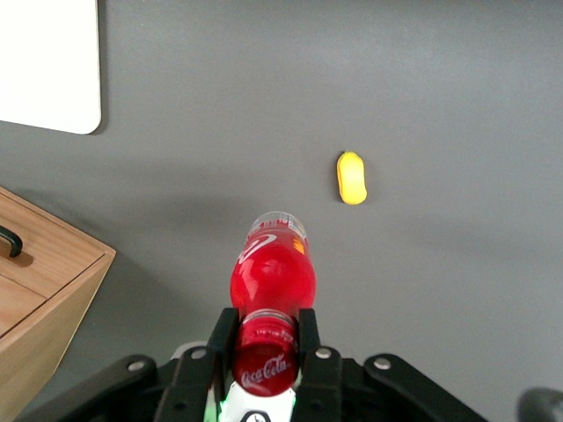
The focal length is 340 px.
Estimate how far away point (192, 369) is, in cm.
10.0
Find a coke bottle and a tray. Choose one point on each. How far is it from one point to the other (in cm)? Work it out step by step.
Coke bottle: at (274, 275), depth ≈ 16.4 cm
Tray: at (53, 65), depth ≈ 51.4 cm
Gap across the image ≈ 43.4 cm
Depth gap = 51.4 − 16.4 = 35.0 cm
Straight-line distance = √(gap across the image² + depth gap²) = √(43.4² + 35.0²) = 55.8 cm
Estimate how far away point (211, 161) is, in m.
0.559
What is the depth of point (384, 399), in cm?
9.4
